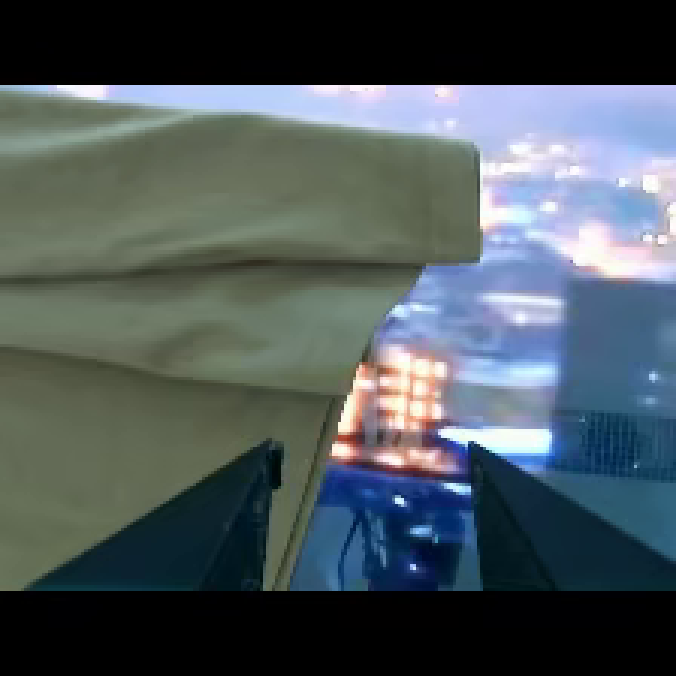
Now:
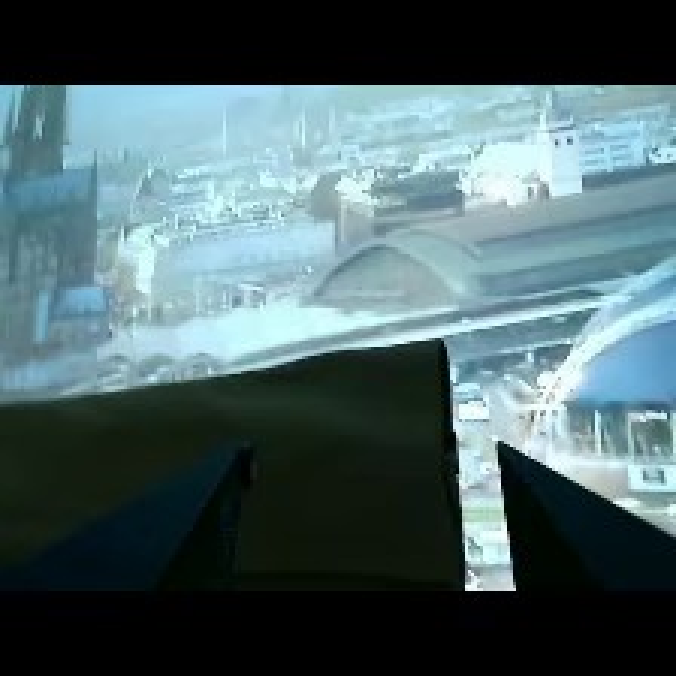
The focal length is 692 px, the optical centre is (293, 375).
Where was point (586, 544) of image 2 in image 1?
on the gripper
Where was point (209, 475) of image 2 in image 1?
on the gripper
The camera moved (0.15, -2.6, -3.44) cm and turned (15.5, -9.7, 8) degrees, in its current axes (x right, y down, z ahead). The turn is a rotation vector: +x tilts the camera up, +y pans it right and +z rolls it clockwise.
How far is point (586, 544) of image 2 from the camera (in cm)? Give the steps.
Match in image 1: it moves with the camera, so can't triangulate
Depth by eye ≈ 11.4 cm
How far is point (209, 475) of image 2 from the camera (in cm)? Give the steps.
Match in image 1: it moves with the camera, so can't triangulate
Depth by eye ≈ 14.3 cm
